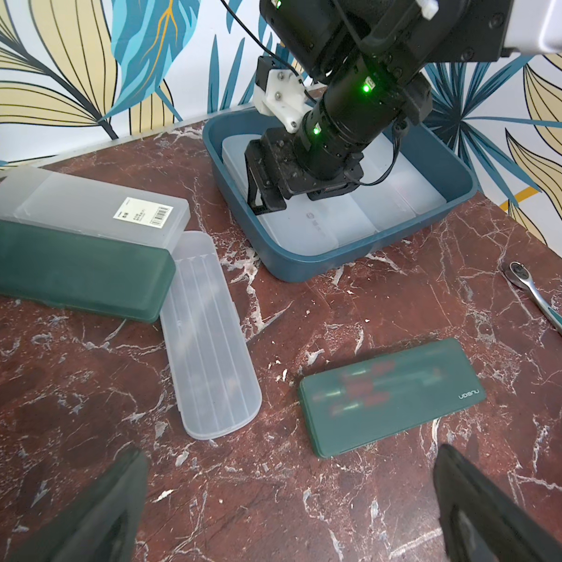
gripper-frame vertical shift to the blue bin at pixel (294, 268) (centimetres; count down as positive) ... 6.1
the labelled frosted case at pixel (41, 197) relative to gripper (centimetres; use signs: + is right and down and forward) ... [-28.0, -0.4, 29.5]
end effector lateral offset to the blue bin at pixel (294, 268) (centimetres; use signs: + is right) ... 0.6
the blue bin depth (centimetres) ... 35.2
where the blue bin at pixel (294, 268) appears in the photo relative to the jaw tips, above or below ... above
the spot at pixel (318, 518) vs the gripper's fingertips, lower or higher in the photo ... lower
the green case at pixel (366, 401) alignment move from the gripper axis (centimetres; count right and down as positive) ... [7.7, 15.5]
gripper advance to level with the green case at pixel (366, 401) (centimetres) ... 16.6
